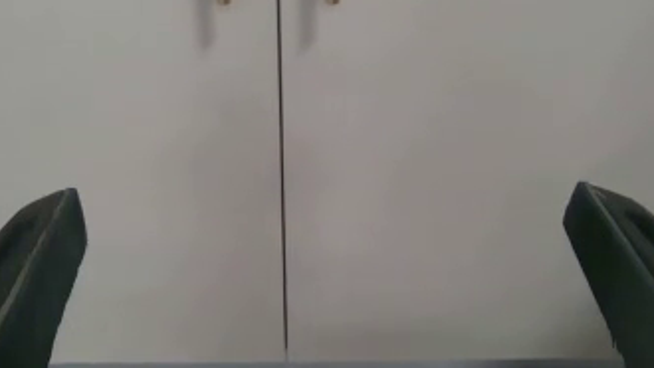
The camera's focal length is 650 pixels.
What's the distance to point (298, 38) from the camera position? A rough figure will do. 21 in
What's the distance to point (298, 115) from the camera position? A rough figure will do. 23 in
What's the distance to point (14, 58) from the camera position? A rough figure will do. 21 in
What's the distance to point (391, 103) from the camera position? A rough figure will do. 23 in
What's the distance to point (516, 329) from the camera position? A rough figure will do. 30 in
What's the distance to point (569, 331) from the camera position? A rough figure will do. 31 in
